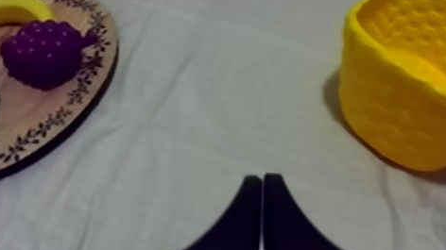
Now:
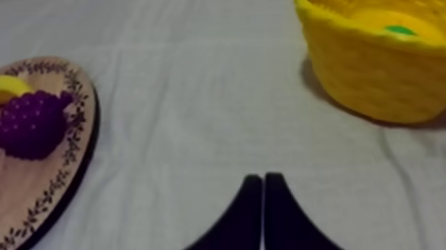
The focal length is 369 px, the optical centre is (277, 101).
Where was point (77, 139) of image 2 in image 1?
[87, 81]
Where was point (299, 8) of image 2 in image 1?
[348, 29]
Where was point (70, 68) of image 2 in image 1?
[98, 10]
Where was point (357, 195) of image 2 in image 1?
[347, 221]
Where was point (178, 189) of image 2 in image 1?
[176, 163]
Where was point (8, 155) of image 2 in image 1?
[10, 75]
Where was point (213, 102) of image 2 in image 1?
[232, 89]
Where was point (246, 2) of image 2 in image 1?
[286, 3]
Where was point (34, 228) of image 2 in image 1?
[19, 157]
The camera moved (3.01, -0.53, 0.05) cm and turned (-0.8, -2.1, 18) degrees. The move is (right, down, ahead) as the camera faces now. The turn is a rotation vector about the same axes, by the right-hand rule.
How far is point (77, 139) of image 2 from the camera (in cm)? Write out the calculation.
Same point in image 1: (87, 81)
Lens distortion: too large to triangulate
Depth ~ 31.1 cm
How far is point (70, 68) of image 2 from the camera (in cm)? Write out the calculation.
Same point in image 1: (98, 10)
Lens distortion: too large to triangulate
Depth ~ 38.5 cm
